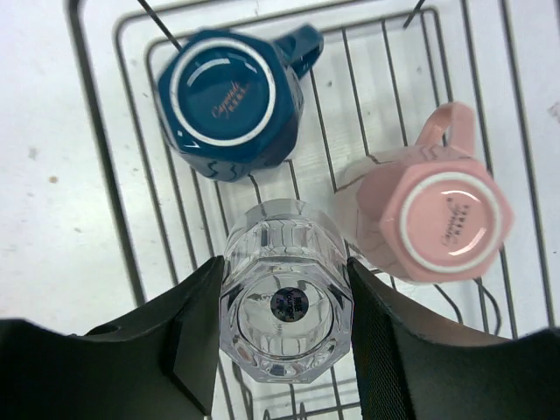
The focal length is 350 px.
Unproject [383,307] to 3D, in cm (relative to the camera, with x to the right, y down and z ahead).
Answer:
(2.6, 2.4, 9.1)

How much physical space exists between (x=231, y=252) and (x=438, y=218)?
95mm

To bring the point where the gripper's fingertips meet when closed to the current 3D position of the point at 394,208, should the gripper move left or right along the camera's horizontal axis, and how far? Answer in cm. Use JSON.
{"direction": "right", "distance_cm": 5.1}

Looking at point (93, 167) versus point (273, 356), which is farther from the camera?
point (93, 167)

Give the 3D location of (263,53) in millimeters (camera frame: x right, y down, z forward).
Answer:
(-10, -72, 152)

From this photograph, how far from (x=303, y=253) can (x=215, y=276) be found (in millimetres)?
33

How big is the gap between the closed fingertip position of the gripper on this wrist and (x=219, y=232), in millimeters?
154

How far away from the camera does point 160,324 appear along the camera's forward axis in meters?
0.080

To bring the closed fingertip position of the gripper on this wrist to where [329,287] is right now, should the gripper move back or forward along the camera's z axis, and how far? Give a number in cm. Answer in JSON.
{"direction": "back", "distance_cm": 2.8}

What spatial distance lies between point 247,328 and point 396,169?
0.102 meters

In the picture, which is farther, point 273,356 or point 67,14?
point 67,14

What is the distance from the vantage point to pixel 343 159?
0.289 metres

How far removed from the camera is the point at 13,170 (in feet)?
0.943

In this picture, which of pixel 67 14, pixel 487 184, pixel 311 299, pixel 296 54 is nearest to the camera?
pixel 311 299

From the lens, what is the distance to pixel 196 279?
11.8 cm

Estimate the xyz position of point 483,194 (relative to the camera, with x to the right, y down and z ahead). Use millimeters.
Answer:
(90, -10, 156)

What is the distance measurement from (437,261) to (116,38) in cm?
29.3

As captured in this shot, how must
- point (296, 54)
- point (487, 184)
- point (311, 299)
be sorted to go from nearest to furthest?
point (311, 299) < point (487, 184) < point (296, 54)

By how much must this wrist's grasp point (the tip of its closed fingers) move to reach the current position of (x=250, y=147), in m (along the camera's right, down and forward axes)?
(-0.015, -0.048, 0.005)

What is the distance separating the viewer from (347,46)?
0.922ft

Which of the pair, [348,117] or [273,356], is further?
[348,117]

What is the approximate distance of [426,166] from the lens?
0.158 metres

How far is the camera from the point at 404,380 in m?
0.071

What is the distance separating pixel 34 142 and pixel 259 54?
24.1 centimetres

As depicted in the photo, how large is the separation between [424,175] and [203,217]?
19.0cm

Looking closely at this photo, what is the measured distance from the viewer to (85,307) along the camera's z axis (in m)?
0.298

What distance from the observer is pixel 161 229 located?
0.959 feet
